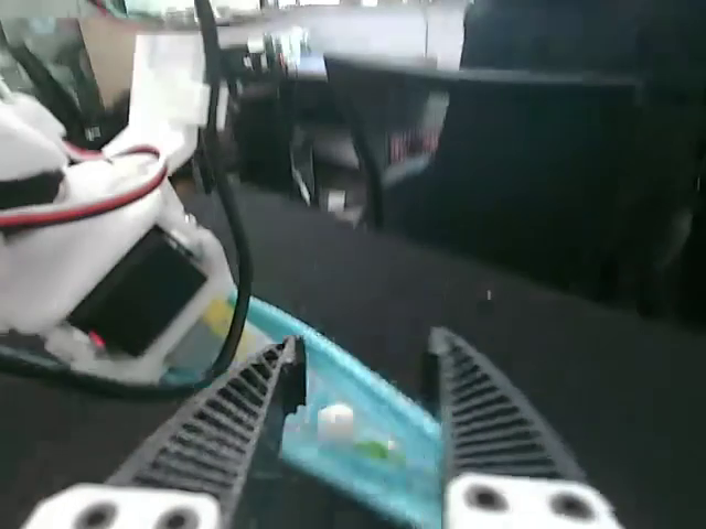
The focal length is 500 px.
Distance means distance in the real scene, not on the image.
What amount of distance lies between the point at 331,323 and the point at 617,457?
223 millimetres

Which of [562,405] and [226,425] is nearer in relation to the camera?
[226,425]

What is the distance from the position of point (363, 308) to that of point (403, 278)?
0.058 meters

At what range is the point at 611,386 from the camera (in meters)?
0.347

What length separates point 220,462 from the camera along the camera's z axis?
0.085 metres

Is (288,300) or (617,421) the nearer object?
(617,421)

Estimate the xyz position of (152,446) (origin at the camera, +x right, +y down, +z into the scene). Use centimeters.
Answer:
(-3.3, 3.3, 8.7)

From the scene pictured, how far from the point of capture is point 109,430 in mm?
341

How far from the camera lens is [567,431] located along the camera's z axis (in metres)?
0.319

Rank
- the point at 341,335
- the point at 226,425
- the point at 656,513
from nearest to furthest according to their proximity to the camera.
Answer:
the point at 226,425 < the point at 656,513 < the point at 341,335

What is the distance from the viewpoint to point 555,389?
34.8 cm

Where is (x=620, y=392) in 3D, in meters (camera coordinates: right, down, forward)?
(0.186, 0.092, 0.342)

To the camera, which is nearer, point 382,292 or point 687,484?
point 687,484

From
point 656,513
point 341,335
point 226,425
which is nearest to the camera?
point 226,425

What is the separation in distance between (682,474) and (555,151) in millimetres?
436

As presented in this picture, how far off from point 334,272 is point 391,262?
57 mm

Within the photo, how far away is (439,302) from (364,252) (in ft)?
0.356

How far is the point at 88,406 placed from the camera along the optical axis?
0.363 m

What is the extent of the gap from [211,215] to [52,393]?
300mm

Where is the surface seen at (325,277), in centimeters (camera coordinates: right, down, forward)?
(-2.0, 1.9, 48.4)

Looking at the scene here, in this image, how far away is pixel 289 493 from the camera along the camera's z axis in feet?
0.969

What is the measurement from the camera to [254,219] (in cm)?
59.7

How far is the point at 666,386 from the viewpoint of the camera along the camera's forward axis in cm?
34.4
